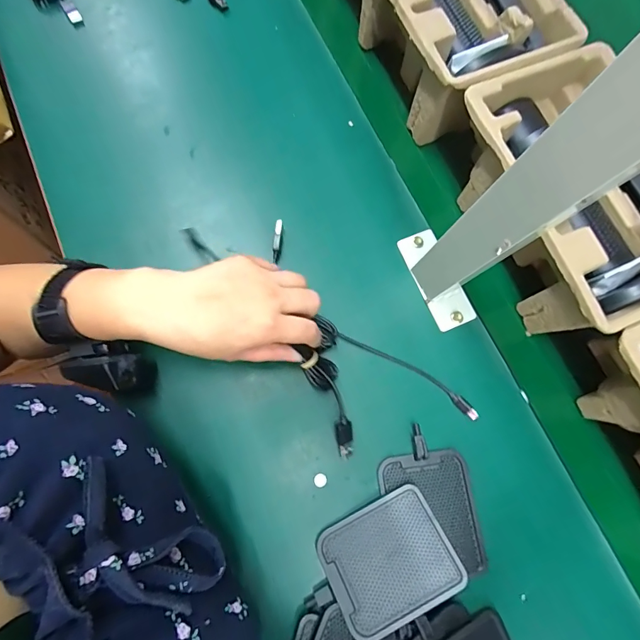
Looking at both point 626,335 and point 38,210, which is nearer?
point 626,335

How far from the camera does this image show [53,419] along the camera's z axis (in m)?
0.226

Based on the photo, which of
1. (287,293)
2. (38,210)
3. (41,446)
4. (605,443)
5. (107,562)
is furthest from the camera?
(38,210)

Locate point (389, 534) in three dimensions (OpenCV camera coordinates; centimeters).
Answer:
(5.6, 17.5, 35.2)

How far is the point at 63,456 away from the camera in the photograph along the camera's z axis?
21.6 centimetres

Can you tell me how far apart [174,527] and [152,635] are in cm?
5.1

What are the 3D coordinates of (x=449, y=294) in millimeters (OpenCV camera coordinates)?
(125, -27, 401)

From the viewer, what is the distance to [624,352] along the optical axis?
308 millimetres

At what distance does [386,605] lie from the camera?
33.3cm

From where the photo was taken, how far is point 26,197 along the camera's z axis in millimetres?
509

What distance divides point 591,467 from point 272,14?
1.920ft

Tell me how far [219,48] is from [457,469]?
0.520 metres

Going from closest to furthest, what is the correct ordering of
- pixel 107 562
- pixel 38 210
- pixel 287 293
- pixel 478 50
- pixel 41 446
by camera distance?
pixel 107 562 < pixel 41 446 < pixel 287 293 < pixel 478 50 < pixel 38 210

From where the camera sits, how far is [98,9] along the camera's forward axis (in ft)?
1.443

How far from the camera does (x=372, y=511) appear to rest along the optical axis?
36.0 centimetres

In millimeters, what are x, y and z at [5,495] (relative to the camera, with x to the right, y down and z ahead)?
(-145, 80, 186)

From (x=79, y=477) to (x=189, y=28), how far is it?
479 millimetres

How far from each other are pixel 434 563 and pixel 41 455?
294 millimetres

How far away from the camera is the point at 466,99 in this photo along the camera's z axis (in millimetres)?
339

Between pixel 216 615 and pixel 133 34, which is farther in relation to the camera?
pixel 133 34

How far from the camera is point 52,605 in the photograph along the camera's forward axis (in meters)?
0.163

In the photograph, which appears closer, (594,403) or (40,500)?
(40,500)

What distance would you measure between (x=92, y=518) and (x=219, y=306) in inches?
5.34
